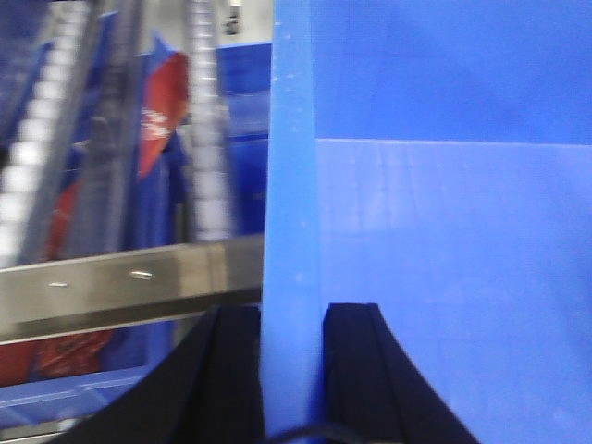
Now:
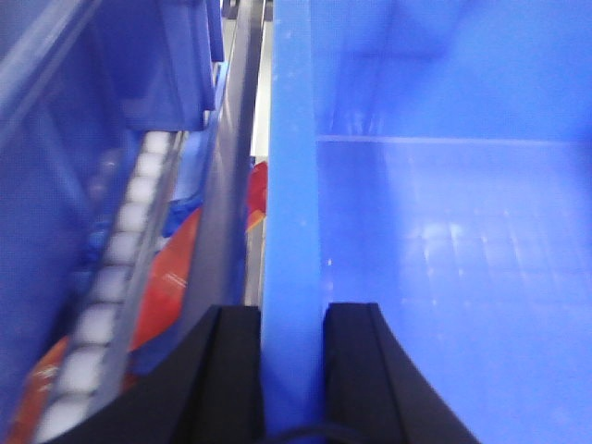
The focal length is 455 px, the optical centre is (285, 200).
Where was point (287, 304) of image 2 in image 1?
moved
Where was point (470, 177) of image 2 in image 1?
[467, 172]
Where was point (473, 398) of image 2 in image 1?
[474, 381]
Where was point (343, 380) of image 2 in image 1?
on the gripper
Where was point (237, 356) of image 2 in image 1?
on the gripper
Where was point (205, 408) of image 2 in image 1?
on the gripper
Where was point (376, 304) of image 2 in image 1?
on the gripper
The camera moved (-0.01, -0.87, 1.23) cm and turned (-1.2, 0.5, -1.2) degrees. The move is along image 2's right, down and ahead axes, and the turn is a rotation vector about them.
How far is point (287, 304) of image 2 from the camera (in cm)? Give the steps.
Match in image 1: it moved, so can't triangulate
Depth by eye ≈ 11.1 cm
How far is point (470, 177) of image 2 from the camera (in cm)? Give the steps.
Match in image 1: (467, 172)
Lens distortion: small
With the camera's turn undone = (467, 172) rotated by (1.2, -0.5, 1.2) degrees = (463, 166)
Shift in y = 166 − 177 = -11 px
Pixels from centre = 166 − 200 = -34 px
Depth = (focal length × move down − pixels from centre × move ahead) ÷ shift = (455 × (-0.87) − (-34) × 1.23) ÷ (-11) = (-395.85 − (-41.82)) ÷ (-11) = -354.03 ÷ (-11) = 32.2 cm
